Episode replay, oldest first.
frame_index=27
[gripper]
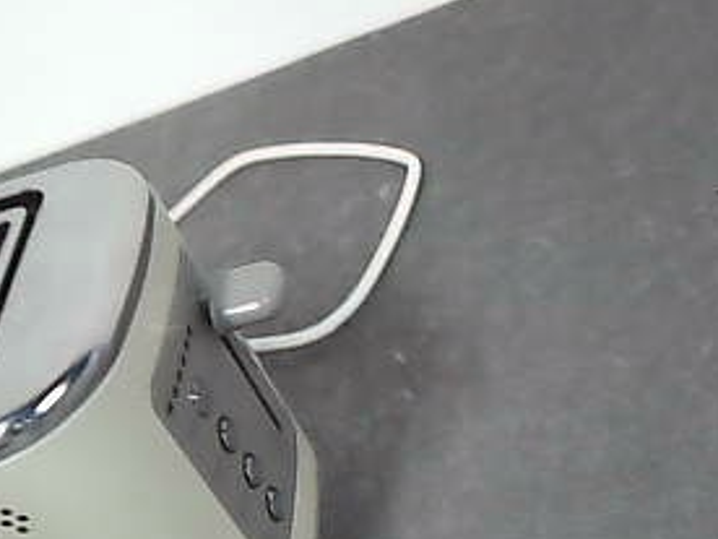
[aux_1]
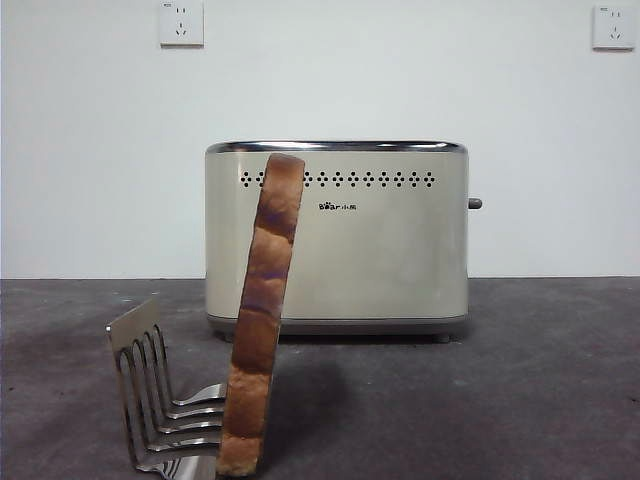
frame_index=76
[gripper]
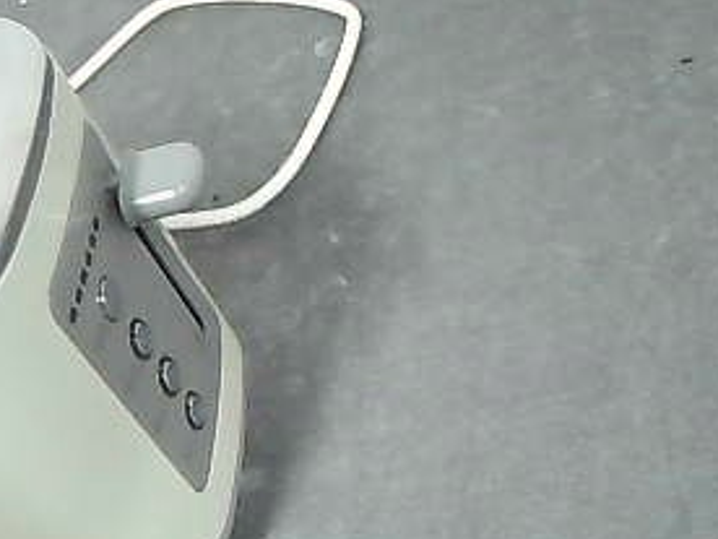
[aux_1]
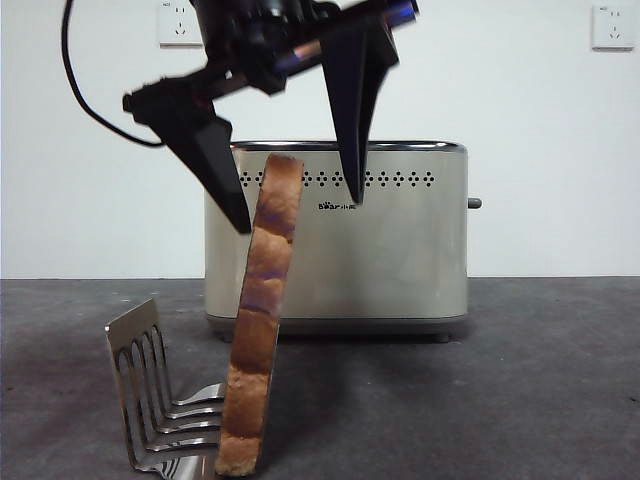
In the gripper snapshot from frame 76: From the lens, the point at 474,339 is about 47.4 cm away.
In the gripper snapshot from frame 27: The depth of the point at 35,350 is 36.4 cm.
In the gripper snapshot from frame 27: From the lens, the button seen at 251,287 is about 42.7 cm away.
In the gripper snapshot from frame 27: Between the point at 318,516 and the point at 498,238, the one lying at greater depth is the point at 498,238.
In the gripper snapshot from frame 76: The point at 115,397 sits 35.8 cm from the camera.
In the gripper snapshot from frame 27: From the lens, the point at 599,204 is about 60.9 cm away.
